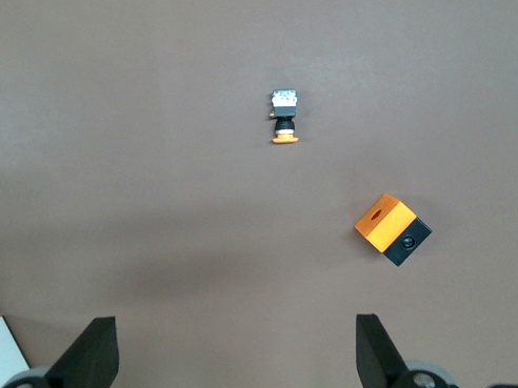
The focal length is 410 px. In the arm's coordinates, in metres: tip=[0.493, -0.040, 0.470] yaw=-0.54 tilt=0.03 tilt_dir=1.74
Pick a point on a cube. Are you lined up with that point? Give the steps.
Cube: pixel (392, 230)
Spot straight below the gripper: (260, 186)
Offset right in the picture ≈ 0.184 m
Offset up in the picture ≈ -0.056 m
Picture right, in the arm's axes = (cos(yaw), sin(yaw)) = (cos(-0.54), sin(-0.54)) = (0.858, -0.514)
Picture up, in the arm's axes = (-sin(yaw), cos(yaw)) = (0.514, 0.858)
Move = offset right × picture right + offset up × picture up = 0.184 × (0.858, -0.514) + (-0.056) × (0.514, 0.858) = (0.129, -0.143) m
Goal = tip + move = (0.493, -0.040) + (0.129, -0.143) = (0.622, -0.183) m
Distance to move = √(0.129² + (-0.143)²) = 0.193 m
Lined up (within 0.02 m)? 0.193 ≥ 0.02, so no
